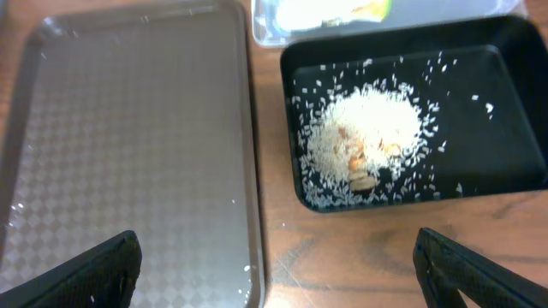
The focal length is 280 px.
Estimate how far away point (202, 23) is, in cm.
37.0
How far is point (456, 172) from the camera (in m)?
0.288
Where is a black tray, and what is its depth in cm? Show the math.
Location: (491, 161)
Edges: (410, 28), (429, 199)
Size in pixels = sqrt((429 - 410)**2 + (199 - 28)**2) = 172 px
Real size ~ 18.5 cm
Depth = focal length * real size / size in pixels = 280 * 18.5 / 172 = 30.1 cm
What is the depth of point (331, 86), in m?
0.328
